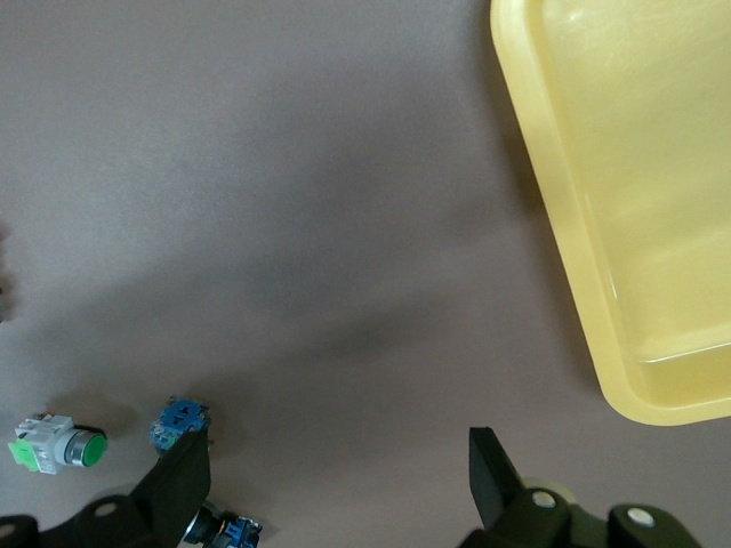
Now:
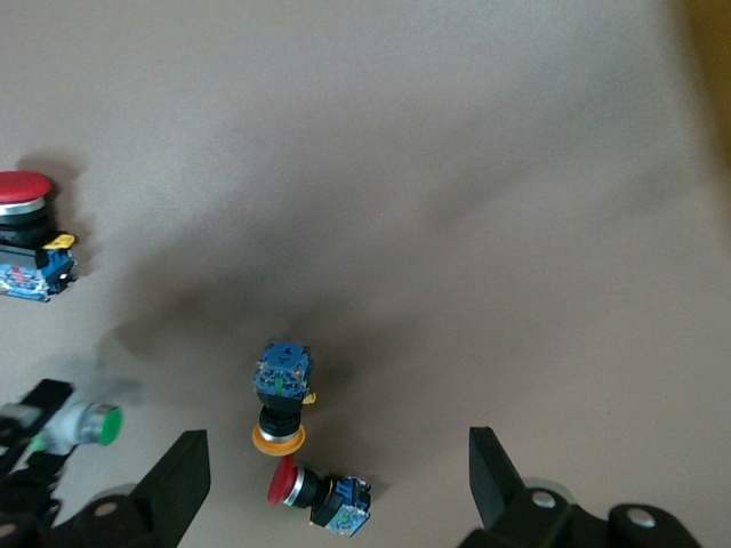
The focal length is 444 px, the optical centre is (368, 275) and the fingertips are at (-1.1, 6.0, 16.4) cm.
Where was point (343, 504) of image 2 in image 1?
[229, 544]
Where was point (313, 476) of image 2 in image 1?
[208, 515]
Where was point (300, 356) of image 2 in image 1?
[195, 417]
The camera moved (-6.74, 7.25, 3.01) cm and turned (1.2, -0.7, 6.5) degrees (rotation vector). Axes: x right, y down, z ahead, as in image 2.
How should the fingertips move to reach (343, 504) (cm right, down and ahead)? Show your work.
Same point in image 1: (229, 544)
Lens distortion: small
Corrected for the turn = (229, 544) rotated by (-1.2, 0.7, -6.5) degrees = (265, 570)
Shift in x = 265 - 343 = -78 px
Pixels from centre = 265 - 368 = -103 px
Depth = (focal length * move right - pixels from centre * move ahead) / shift = (444 * (-6.74) - (-103) * 3.01) / (-78) = (-2992.56 - (-310.03)) / (-78) = -2682.53 / (-78) = 34.4 cm
Right of the camera ~ -2.0 cm
Down from the camera ~ 17.9 cm
Offset = (right, down, depth) - fingertips = (-2.0, 17.9, 34.4) - (-1.1, 6.0, 16.4) = (-0.9, 11.9, 18.0) cm
Would closing now pinch that exact spot? no
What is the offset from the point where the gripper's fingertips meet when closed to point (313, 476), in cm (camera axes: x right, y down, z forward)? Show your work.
Same point in image 1: (208, 515)
Lens distortion: small
Corrected for the turn = (208, 515) rotated by (-1.2, 0.7, -6.5) degrees = (241, 543)
Shift in x = 241 - 313 = -72 px
Pixels from centre = 241 - 368 = -127 px
Depth = (focal length * move right - pixels from centre * move ahead) / shift = (444 * (-6.74) - (-127) * 3.01) / (-72) = (-2992.56 - (-382.27)) / (-72) = -2610.29 / (-72) = 36.3 cm
Right of the camera = (x - centre x) * depth / focal length = (313 - 368) * 36.3 / 444 = -4.5 cm
Down from the camera = (y - centre y) * depth / focal length = (476 - 275) * 36.3 / 444 = 16.4 cm
Offset = (right, down, depth) - fingertips = (-4.5, 16.4, 36.3) - (-1.1, 6.0, 16.4) = (-3.4, 10.4, 19.9) cm
Would closing now pinch that exact spot? no
